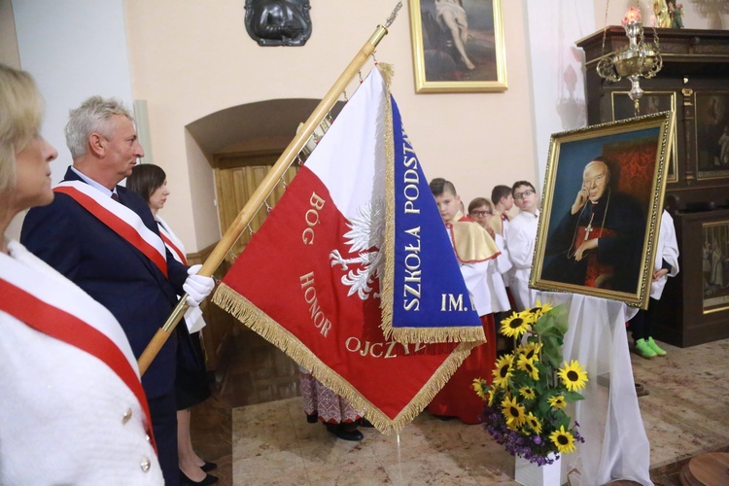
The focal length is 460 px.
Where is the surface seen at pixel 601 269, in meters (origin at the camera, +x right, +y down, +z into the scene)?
(1.04, 0.12, 2.04)

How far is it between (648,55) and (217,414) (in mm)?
4526

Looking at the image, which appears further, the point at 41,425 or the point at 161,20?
the point at 161,20

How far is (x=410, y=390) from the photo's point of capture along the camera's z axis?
6.19ft

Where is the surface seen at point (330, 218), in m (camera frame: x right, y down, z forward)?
(-0.13, -0.10, 1.82)

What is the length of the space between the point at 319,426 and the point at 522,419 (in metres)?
1.53

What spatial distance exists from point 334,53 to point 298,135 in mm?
2909

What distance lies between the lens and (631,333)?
4527 mm

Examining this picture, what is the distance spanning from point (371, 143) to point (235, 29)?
2827mm

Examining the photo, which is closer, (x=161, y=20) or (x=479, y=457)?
(x=479, y=457)

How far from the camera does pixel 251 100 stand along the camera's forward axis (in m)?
4.09

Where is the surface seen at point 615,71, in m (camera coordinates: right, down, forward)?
(2.37, -1.62, 4.37)

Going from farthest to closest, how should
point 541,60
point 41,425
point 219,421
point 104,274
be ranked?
point 541,60, point 219,421, point 104,274, point 41,425

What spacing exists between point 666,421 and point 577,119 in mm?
3152

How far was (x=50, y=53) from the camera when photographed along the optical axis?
366 centimetres

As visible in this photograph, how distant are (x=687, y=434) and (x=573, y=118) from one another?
328 centimetres

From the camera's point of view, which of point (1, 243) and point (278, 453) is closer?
point (1, 243)

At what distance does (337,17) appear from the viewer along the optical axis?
166 inches

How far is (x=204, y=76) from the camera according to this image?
3990 mm

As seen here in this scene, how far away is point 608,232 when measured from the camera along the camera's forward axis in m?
2.05

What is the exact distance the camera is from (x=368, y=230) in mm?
1850

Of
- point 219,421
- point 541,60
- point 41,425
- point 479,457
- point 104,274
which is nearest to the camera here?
point 41,425

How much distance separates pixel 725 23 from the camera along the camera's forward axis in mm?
5410
